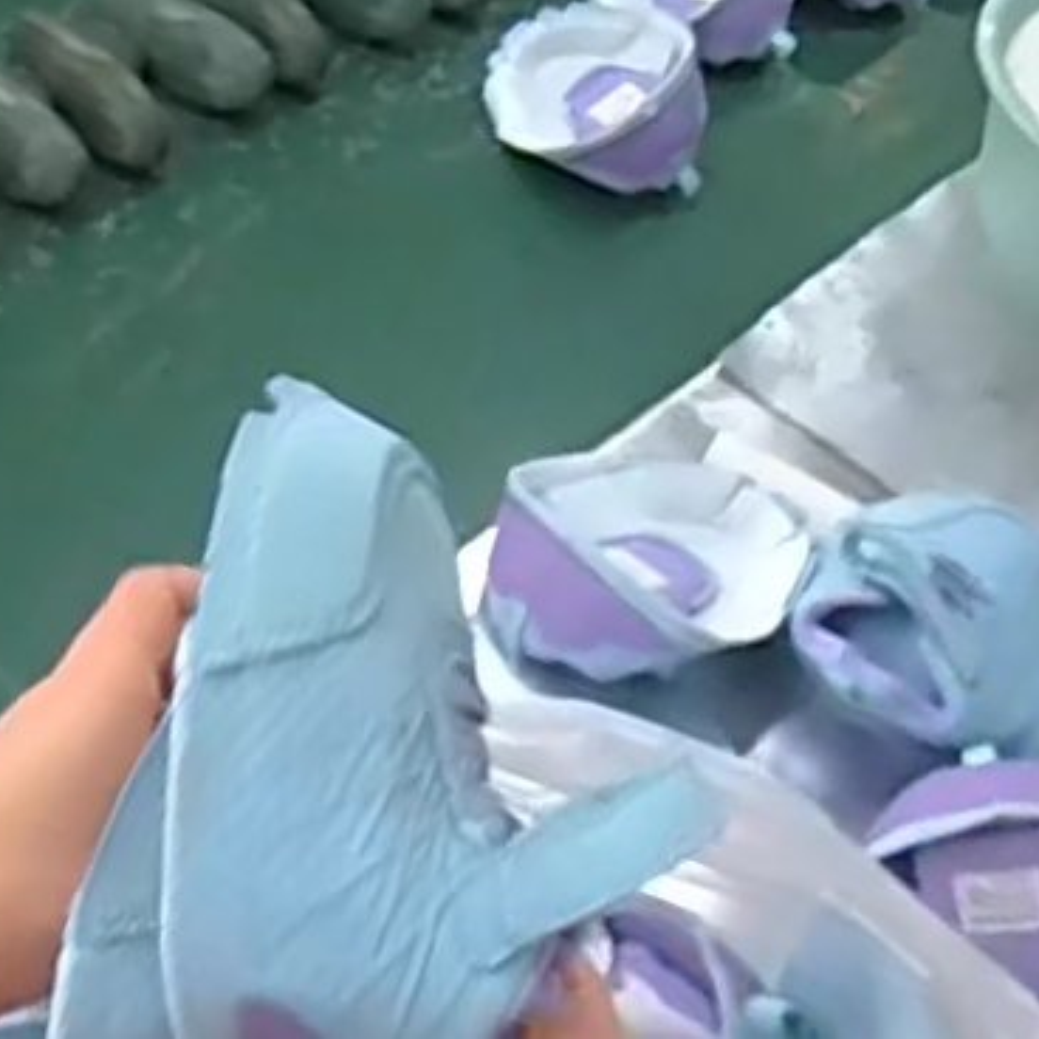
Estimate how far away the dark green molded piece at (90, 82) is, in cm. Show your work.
Edge pixels: (28, 11), (156, 166)
Physical span ≈ 13.1 cm
Span in pixels = sqrt((156 - 28)^2 + (166 - 11)^2) = 201 px
Focal length ≈ 1630 px
Distance from the camera = focal length * physical span / span in pixels = 1630 * 13.1 / 201 = 106.2 cm
